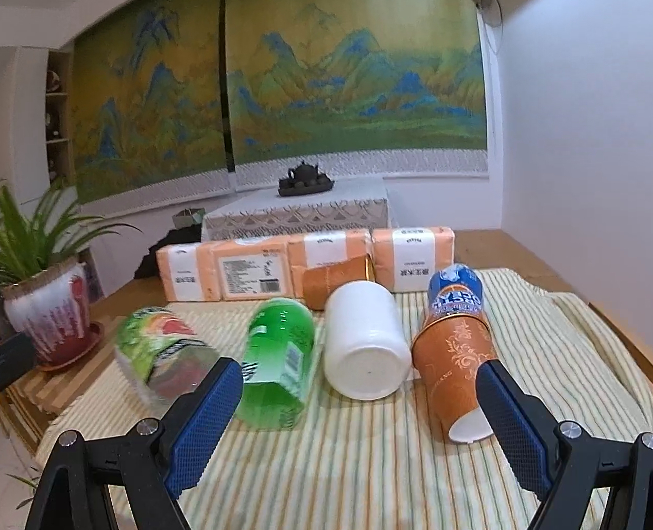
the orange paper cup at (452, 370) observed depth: 20.6 cm
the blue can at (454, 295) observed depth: 28.9 cm
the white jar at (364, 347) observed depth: 23.4 cm
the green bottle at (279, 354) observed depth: 24.7 cm
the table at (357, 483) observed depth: 18.1 cm
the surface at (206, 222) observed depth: 119.5 cm
